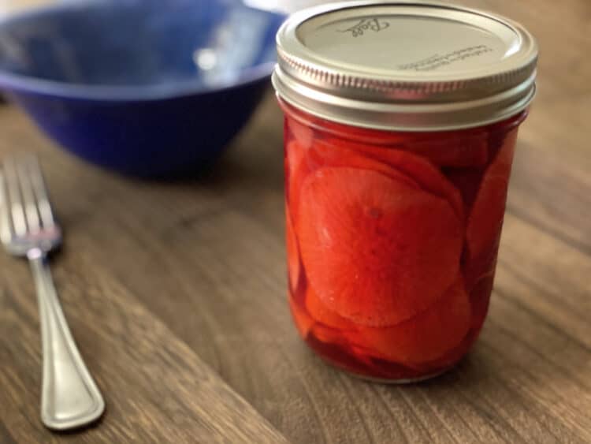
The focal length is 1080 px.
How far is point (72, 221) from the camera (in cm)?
49.7
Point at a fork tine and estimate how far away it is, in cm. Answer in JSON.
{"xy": [14, 198], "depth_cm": 50.7}
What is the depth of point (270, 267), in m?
0.458
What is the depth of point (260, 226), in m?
0.487
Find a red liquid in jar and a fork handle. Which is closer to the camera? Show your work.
Red liquid in jar: at (392, 241), depth ≈ 35.6 cm
Fork handle: at (61, 360), depth ≈ 40.2 cm
Depths: 35.6 < 40.2
Closer to the camera: red liquid in jar
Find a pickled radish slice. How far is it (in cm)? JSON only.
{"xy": [376, 244], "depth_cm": 35.8}
